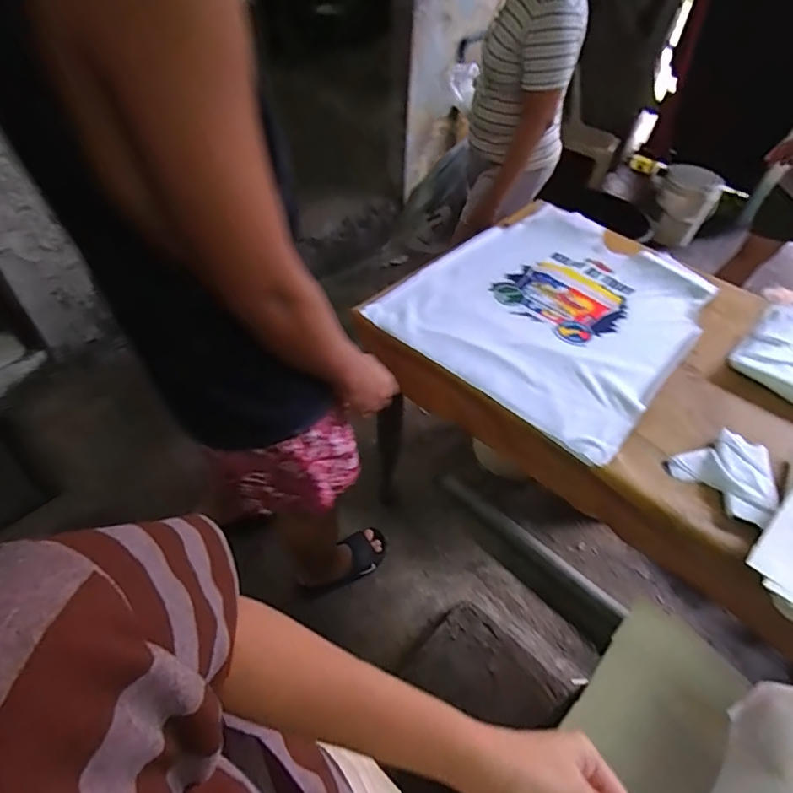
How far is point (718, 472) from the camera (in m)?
0.817
